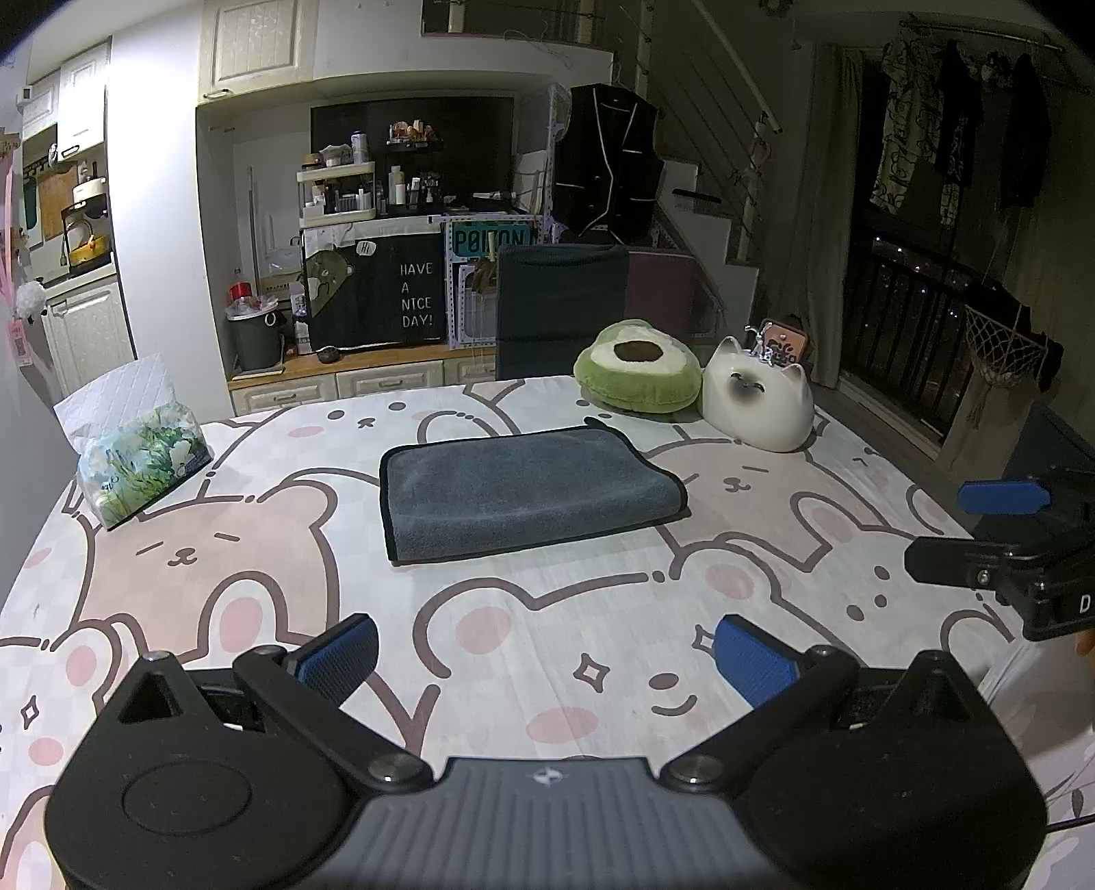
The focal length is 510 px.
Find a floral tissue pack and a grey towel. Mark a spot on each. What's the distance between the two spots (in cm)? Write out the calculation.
Floral tissue pack: pixel (138, 443), depth ≈ 47.1 cm
Grey towel: pixel (458, 498), depth ≈ 50.6 cm
Difference in the image plane ≈ 41.0 cm
Depth difference = 50.6 - 47.1 = 3.5 cm
Distance = sqrt(difference in the image plane^2 + depth difference^2) = sqrt(41.0^2 + 3.5^2) = 41.1 cm
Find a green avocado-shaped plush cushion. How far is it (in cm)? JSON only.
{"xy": [636, 369], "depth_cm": 65.3}
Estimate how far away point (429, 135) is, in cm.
167.6
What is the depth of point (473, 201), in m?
2.106
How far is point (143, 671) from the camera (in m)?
0.073
